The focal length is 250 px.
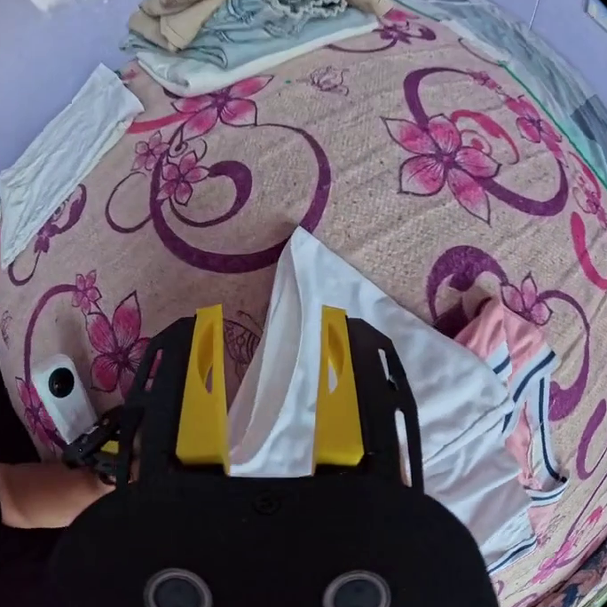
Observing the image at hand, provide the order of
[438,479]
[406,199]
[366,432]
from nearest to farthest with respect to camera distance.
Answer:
[366,432], [438,479], [406,199]

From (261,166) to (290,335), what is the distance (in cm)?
18.0

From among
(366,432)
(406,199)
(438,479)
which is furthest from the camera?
(406,199)

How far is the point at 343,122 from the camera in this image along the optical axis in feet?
0.779

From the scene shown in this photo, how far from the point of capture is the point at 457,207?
0.212m

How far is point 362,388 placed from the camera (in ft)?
0.259

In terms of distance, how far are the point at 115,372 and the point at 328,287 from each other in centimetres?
25.1

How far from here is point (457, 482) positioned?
0.524ft

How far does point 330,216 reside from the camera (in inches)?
8.94

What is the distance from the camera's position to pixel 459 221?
0.690 ft

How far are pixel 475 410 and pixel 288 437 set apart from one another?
15.6cm

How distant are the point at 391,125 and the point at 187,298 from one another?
28.9 centimetres

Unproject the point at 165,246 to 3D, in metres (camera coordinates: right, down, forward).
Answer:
(-0.148, -0.064, 0.240)

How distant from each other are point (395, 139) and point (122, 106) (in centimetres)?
36.9

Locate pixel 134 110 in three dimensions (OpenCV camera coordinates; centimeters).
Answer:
(-22.9, -28.0, 23.9)

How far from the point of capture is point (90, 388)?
0.732 feet

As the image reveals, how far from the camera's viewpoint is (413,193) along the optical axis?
0.219 meters

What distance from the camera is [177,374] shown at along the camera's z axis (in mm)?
75

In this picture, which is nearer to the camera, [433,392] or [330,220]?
[433,392]

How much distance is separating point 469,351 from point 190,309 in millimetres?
249

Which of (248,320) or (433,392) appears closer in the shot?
(433,392)

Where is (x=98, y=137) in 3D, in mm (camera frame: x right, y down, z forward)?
(-295, -255, 243)
